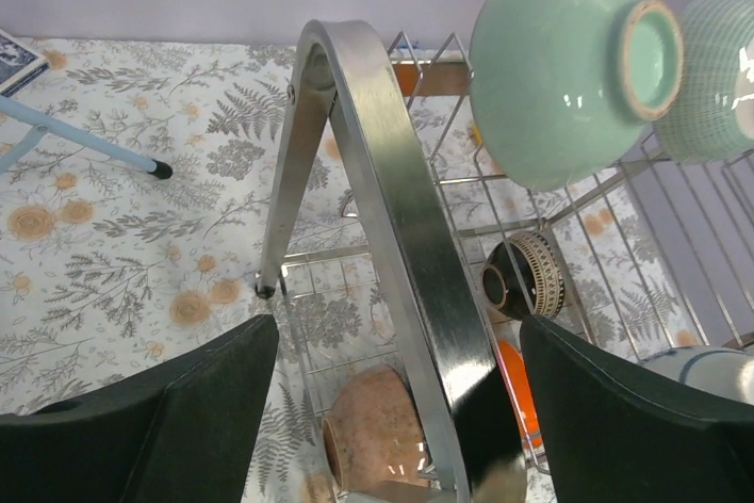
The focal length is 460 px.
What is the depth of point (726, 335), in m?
0.75
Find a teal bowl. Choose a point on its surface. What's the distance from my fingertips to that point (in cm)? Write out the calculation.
Where the fingertips would meet: pixel (401, 318), depth ≈ 14.9 cm
Teal bowl: pixel (576, 59), depth ≈ 20.1 cm
Ahead = object depth - fingertip depth = 20.1 - 14.9 = 5.2 cm
Right of the fingertips ≈ 7.7 cm
Down from the fingertips ≈ -10.8 cm
Distance = √(ahead² + right² + down²) = √(5.2² + 7.7² + (-10.8)²) = 14.2 cm
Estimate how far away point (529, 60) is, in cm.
20.5
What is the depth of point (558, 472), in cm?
11.3
